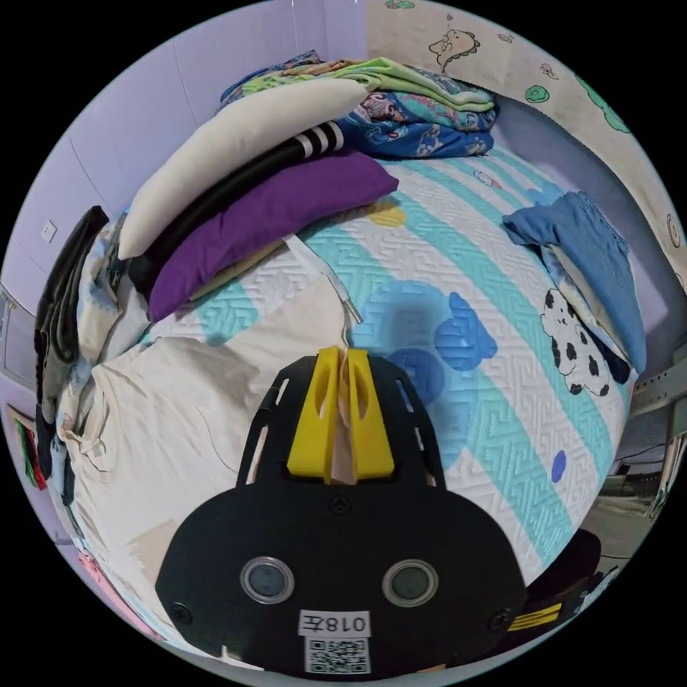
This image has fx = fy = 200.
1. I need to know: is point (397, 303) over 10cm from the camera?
yes
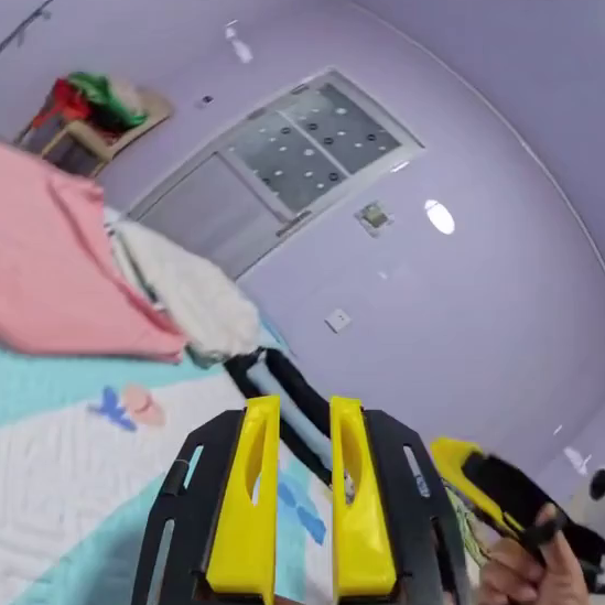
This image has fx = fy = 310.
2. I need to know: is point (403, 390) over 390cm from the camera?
no
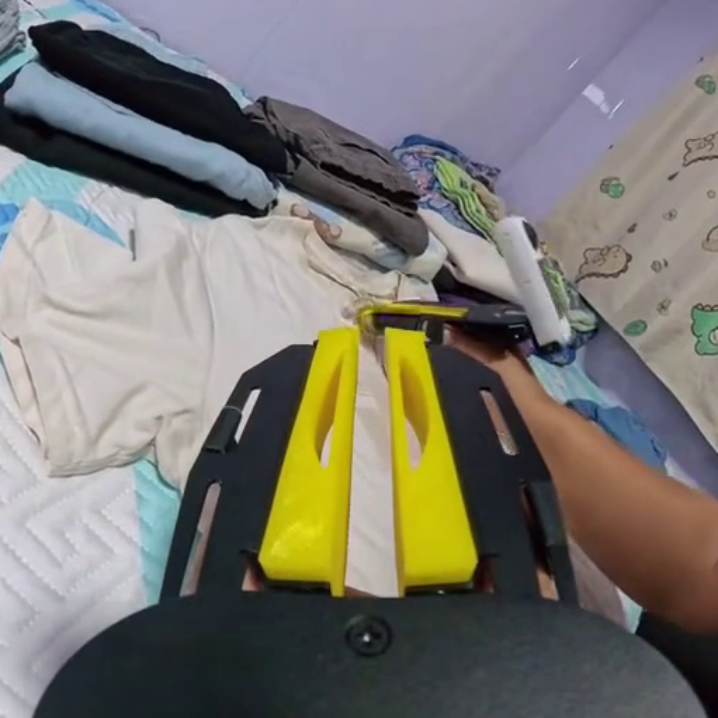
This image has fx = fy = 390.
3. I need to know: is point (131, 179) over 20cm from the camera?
yes
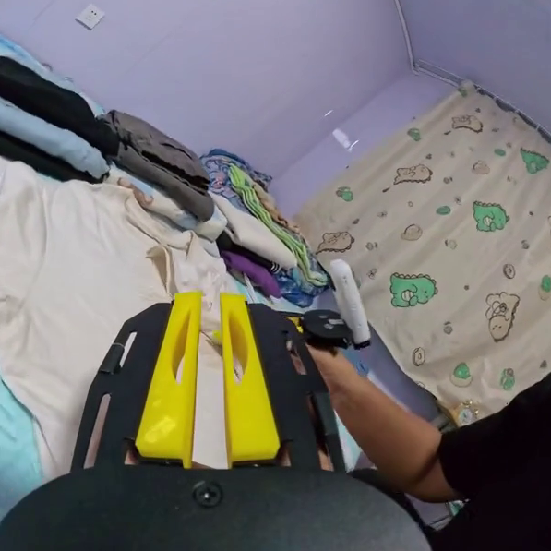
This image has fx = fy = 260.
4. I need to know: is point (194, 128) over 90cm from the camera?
yes
